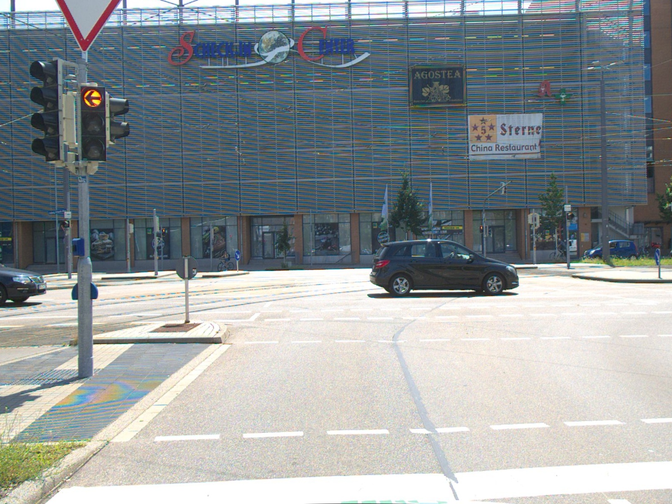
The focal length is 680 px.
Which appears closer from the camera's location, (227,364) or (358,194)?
(227,364)

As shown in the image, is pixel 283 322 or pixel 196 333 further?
pixel 283 322

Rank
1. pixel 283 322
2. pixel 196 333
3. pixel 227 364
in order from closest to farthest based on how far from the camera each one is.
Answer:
pixel 227 364
pixel 196 333
pixel 283 322

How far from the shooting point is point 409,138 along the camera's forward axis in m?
63.4

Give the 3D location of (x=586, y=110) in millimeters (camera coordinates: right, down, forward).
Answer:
(23350, -12587, 62563)

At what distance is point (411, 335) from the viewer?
1144 centimetres

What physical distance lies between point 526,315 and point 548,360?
208 inches

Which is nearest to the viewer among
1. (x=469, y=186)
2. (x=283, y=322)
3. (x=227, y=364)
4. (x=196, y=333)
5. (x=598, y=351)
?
(x=227, y=364)

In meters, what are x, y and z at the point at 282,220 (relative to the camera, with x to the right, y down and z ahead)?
(-4.29, -2.43, 54.48)

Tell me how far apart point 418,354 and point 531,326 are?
3758 mm

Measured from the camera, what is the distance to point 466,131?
63.2 m

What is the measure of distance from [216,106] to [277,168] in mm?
7991

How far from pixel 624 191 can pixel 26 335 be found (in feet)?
197

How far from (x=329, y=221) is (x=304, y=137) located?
7.89m

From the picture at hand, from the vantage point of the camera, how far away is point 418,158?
63225 mm

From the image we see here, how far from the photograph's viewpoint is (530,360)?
901 centimetres

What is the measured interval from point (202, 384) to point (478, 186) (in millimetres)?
57833

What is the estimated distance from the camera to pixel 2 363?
9123 millimetres

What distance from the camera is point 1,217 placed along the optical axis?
215ft

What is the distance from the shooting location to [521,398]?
22.1 feet

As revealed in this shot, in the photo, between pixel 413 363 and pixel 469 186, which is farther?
pixel 469 186

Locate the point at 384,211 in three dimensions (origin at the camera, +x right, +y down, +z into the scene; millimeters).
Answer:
(4438, -3509, 61749)

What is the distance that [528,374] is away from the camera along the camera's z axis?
26.1ft
